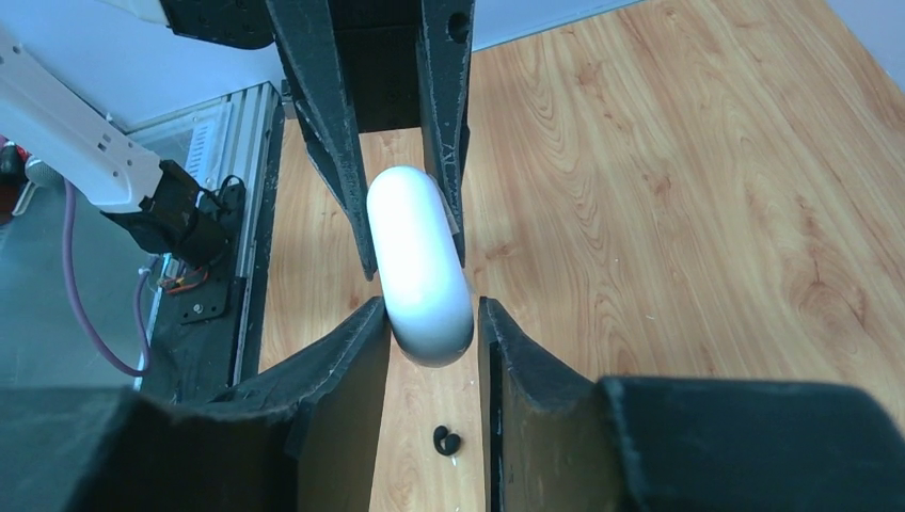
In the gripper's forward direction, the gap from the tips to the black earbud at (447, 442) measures 0.050 metres.
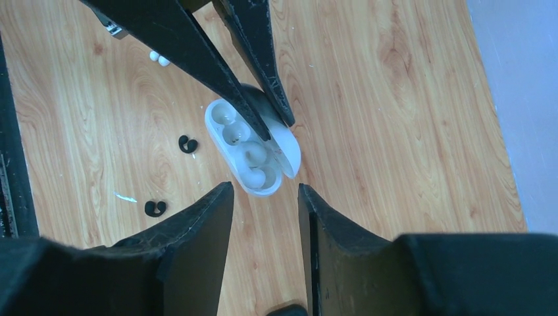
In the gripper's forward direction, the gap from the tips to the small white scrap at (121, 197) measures 0.118 metres.
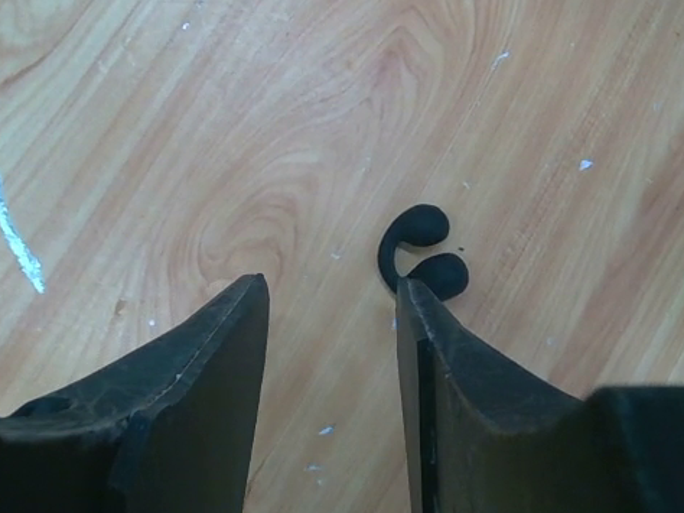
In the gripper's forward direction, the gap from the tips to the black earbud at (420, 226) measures 0.027 metres.
